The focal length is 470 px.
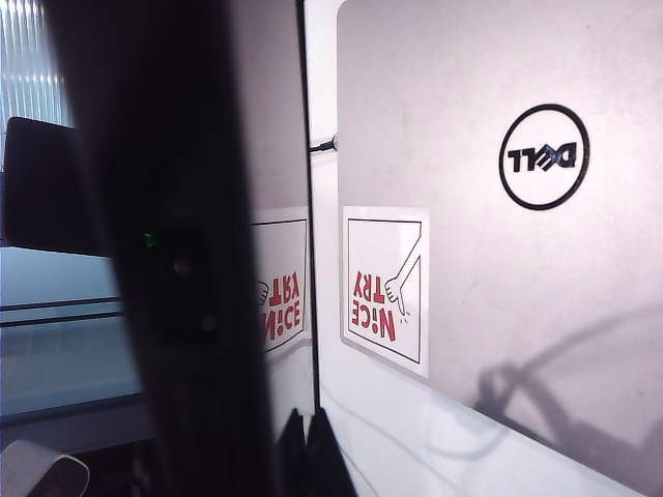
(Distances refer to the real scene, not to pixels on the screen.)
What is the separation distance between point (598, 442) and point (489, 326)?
0.195ft

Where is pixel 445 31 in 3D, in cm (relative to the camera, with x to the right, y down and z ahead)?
(5.1, -10.2, 22.4)

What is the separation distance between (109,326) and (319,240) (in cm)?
331.3

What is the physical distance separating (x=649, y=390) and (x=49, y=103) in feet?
9.44

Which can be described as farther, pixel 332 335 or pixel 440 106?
pixel 332 335

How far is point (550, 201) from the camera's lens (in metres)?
0.18

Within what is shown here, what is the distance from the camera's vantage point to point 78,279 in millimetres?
3138

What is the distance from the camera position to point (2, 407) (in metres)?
2.71

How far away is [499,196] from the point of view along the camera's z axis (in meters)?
0.20

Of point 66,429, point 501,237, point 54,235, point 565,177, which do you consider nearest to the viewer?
point 565,177

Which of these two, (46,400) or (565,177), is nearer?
(565,177)

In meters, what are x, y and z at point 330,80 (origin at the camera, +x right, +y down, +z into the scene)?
(-0.005, -0.129, 0.366)

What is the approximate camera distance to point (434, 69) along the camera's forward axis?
0.23m

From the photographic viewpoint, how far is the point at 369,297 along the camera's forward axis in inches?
11.64

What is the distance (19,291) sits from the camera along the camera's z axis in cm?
298.3

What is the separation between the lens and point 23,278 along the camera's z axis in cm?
296.8

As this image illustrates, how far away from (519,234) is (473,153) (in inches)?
1.72

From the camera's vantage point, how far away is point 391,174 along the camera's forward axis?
0.882 feet

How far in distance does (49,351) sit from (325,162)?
3298 millimetres

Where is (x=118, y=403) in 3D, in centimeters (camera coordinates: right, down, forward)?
(-135.1, 96.5, 292.0)

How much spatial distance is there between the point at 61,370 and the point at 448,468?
3296mm

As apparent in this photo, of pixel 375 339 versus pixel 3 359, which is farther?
pixel 3 359

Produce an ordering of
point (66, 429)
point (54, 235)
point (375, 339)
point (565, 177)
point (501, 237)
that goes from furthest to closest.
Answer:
point (66, 429) → point (54, 235) → point (375, 339) → point (501, 237) → point (565, 177)
